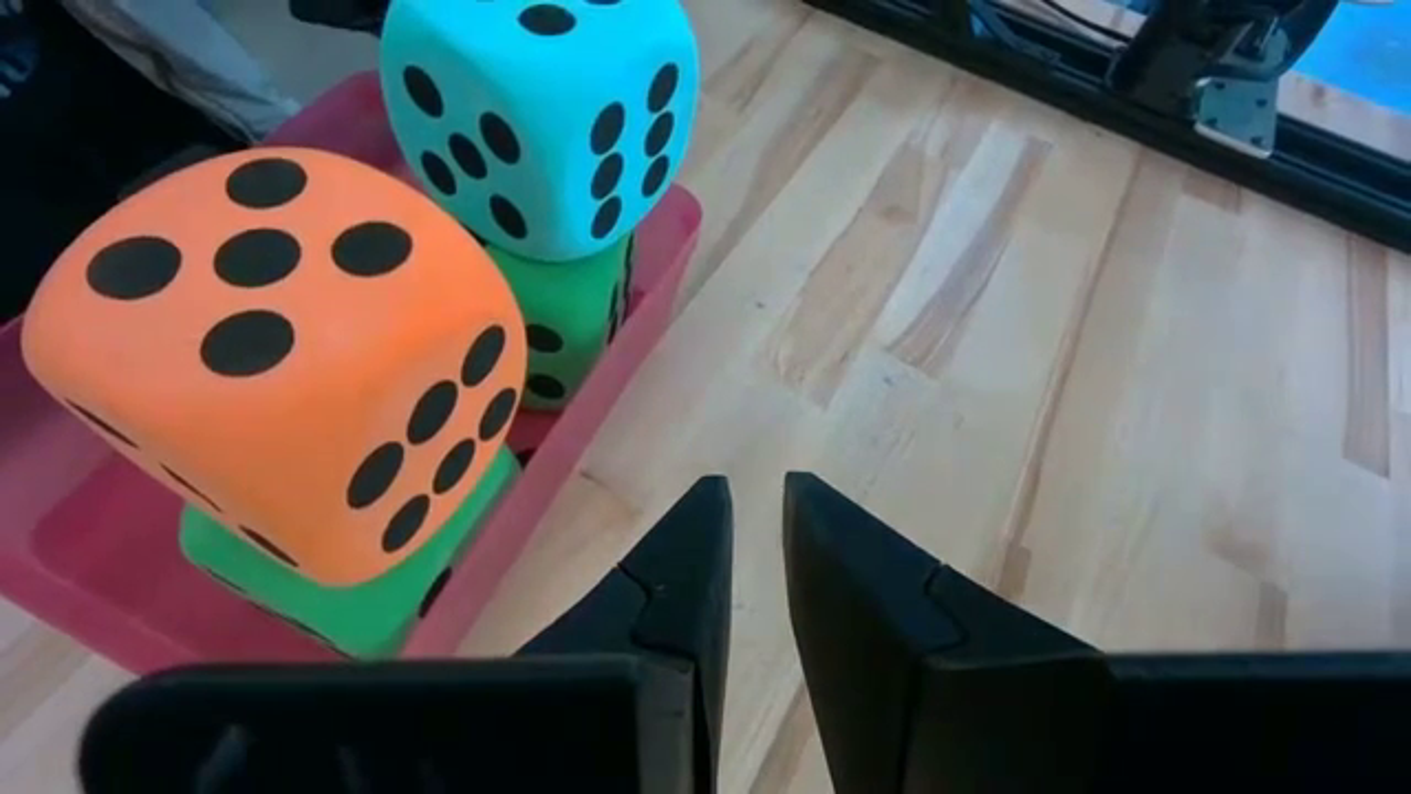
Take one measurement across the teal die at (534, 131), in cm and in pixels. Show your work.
Real size ~ 10.5 cm
Opposite edges: (393, 131), (691, 131)
Apparent size = 691 - 393 = 298 px
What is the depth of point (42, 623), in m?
0.253
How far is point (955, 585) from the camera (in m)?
0.071
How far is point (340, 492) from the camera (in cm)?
15.3
